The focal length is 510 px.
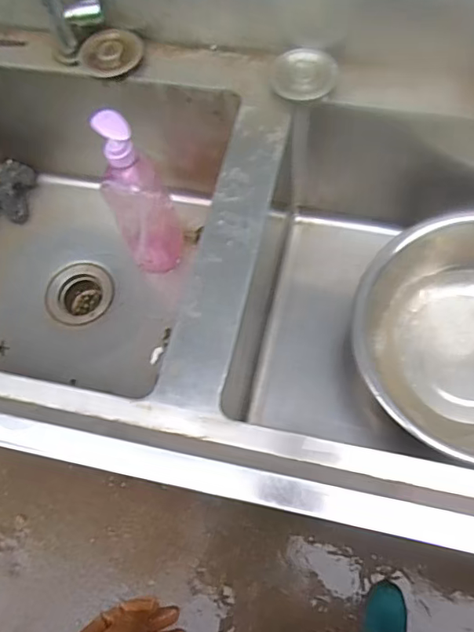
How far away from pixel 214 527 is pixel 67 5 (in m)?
1.000

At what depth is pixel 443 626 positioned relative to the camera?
3.393 ft

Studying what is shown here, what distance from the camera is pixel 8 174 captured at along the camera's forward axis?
899 mm

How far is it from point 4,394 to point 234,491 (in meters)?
0.711

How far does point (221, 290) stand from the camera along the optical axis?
536 millimetres

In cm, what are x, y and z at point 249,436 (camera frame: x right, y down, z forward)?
(1.2, 11.9, 50.0)

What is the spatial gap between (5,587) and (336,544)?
732mm

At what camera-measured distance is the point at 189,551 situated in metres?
1.118

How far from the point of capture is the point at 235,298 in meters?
0.535

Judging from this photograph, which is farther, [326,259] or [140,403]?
[326,259]

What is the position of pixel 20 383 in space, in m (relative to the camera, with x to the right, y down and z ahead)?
(-0.221, 0.069, 0.522)

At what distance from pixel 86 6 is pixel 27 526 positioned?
103.4cm

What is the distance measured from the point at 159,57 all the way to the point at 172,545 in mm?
956

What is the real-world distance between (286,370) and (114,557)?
0.679 m

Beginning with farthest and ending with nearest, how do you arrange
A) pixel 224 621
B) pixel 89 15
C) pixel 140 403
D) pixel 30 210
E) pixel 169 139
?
pixel 224 621 → pixel 30 210 → pixel 169 139 → pixel 89 15 → pixel 140 403

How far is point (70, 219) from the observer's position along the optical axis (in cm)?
90.4

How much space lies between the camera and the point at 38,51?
748mm

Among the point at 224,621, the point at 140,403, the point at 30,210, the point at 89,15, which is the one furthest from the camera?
the point at 224,621

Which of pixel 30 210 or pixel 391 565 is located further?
pixel 391 565

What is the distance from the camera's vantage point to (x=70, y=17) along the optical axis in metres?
0.673

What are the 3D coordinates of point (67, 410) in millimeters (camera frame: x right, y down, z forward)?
(-169, 94, 508)

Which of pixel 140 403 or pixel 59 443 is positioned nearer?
pixel 140 403

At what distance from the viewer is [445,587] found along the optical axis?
1.064 meters
